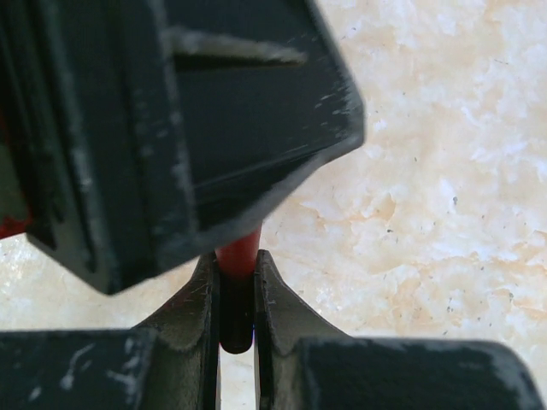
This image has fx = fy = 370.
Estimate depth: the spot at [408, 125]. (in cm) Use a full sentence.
The spot at [408, 125] has a depth from the camera of 29.9 cm.
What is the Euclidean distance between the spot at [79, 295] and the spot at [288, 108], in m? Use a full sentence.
The vector from the spot at [79, 295] to the spot at [288, 108] has a length of 0.228 m.
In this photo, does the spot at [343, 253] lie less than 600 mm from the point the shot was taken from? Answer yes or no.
Yes.
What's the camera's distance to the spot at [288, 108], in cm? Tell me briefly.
The spot at [288, 108] is at a depth of 8.0 cm.
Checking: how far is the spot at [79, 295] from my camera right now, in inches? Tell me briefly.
The depth of the spot at [79, 295] is 9.6 in.
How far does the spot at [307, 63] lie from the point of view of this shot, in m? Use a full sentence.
The spot at [307, 63] has a depth from the camera of 0.082 m.
